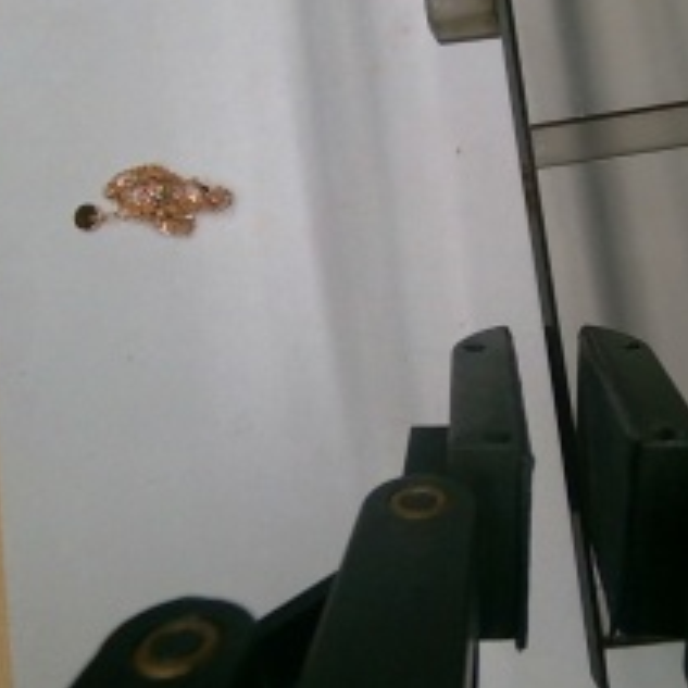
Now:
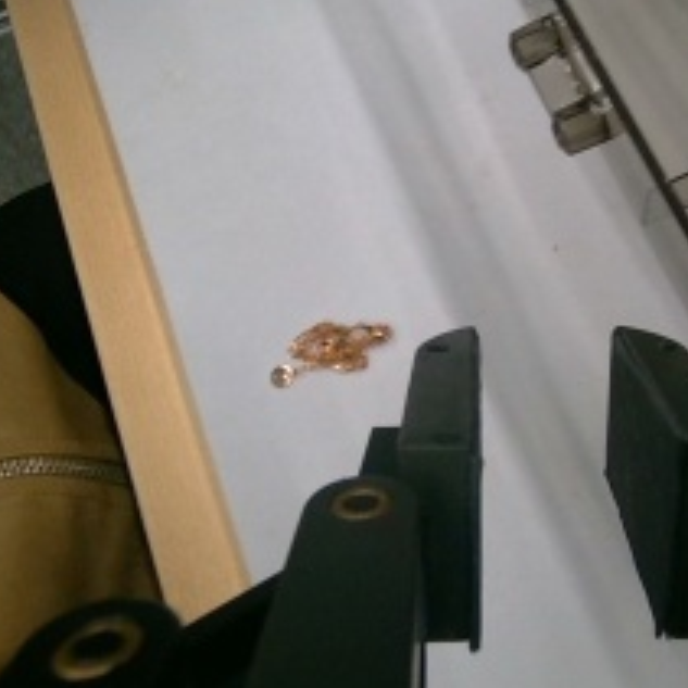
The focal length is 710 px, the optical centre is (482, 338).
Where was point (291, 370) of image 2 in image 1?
[102, 212]
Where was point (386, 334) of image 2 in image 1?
[224, 201]
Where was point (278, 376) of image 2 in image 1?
[85, 216]
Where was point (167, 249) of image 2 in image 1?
out of view
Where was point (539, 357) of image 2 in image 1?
[399, 278]
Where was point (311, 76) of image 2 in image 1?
out of view
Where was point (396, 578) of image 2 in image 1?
on the gripper
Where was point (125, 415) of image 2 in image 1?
out of view
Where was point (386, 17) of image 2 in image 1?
out of view
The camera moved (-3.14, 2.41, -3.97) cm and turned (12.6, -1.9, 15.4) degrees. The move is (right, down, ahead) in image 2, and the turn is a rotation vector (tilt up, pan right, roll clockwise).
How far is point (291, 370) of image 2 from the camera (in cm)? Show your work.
In image 1: (102, 212)
Lens distortion: small
Without the rotation = (102, 212) rotated by (-12.6, 1.9, -15.4) degrees = (133, 469)
Parallax in x = 133 - 291 = -158 px
Pixels from centre = 133 - 482 = -349 px
Depth = (focal length * move right - pixels from centre * move ahead) / parallax = (710 * (-3.14) - (-349) * (-3.97)) / (-158) = (-2229.4 - 1385.53) / (-158) = -3614.93 / (-158) = 22.9 cm
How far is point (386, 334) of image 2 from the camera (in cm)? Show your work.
In image 1: (224, 201)
Lens distortion: small
Without the rotation = (224, 201) rotated by (-12.6, 1.9, -15.4) degrees = (246, 426)
Parallax in x = 246 - 386 = -140 px
Pixels from centre = 246 - 482 = -236 px
Depth = (focal length * move right - pixels from centre * move ahead) / parallax = (710 * (-3.14) - (-236) * (-3.97)) / (-140) = (-2229.4 - 936.92) / (-140) = -3166.32 / (-140) = 22.6 cm
